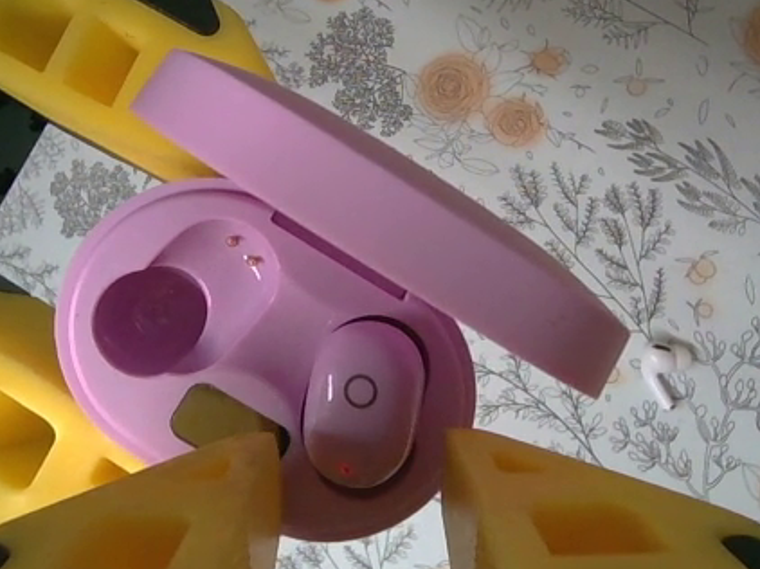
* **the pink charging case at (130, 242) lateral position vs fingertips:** Left: 30 millimetres
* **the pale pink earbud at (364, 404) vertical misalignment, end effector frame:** Up: 12 millimetres
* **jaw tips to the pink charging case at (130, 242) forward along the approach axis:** 11 millimetres
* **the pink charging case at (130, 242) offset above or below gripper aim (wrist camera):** Up: 28 millimetres
